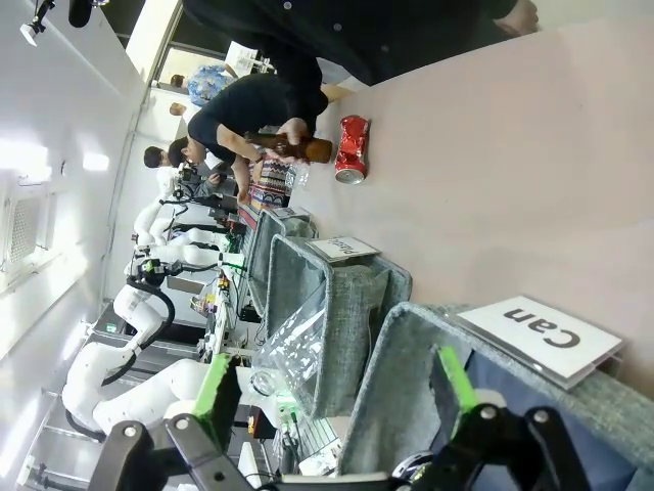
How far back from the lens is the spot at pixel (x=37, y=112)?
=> 2.113 m.
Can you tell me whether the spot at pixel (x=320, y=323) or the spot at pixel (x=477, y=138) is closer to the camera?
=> The spot at pixel (x=477, y=138).
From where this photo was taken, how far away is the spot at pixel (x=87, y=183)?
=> 3.599 m.
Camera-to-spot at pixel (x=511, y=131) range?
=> 0.334 m.
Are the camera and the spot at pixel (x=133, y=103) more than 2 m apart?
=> Yes.
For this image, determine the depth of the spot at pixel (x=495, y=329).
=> 0.237 m.
